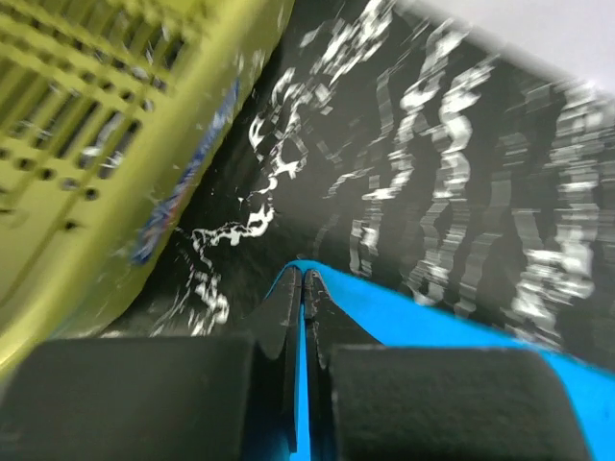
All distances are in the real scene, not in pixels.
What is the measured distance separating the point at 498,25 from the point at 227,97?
0.296m

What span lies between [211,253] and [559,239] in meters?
0.312

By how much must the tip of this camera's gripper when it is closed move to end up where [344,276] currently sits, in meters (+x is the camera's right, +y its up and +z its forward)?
(0.030, -0.014, 0.144)

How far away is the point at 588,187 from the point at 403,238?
20.7 cm

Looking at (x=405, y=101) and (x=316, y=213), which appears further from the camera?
(x=405, y=101)

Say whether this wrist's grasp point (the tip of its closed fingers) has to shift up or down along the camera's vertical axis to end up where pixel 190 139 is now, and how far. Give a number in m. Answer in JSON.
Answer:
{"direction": "up", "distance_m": 0.065}

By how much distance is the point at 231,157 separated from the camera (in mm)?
300

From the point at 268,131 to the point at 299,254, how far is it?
10.6cm

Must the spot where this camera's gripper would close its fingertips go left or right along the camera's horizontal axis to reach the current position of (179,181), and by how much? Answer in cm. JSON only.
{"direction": "left", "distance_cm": 6.7}

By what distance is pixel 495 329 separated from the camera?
0.313 metres

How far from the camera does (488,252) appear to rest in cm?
32.7

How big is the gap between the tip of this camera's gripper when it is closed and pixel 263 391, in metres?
0.102

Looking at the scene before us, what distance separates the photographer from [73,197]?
25.2 cm

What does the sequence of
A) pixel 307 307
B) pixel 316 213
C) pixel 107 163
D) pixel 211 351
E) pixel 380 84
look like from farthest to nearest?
pixel 380 84 → pixel 316 213 → pixel 107 163 → pixel 307 307 → pixel 211 351

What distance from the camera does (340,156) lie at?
319 mm

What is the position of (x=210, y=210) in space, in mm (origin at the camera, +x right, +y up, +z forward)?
(-75, 18, 288)

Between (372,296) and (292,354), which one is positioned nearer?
(292,354)

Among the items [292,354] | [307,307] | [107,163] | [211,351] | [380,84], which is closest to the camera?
[211,351]

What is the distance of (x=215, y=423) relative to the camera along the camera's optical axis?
0.031 metres

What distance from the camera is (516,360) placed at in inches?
1.33

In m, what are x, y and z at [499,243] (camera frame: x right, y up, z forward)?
(0.169, -0.008, 0.331)

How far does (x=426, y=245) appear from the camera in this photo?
31.7 centimetres

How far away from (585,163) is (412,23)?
221 millimetres

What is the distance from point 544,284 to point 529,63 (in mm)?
225

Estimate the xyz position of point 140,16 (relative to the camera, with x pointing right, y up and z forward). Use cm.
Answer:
(-13.1, 17.0, 28.9)

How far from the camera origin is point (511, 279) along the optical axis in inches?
12.81

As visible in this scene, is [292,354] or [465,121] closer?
[292,354]
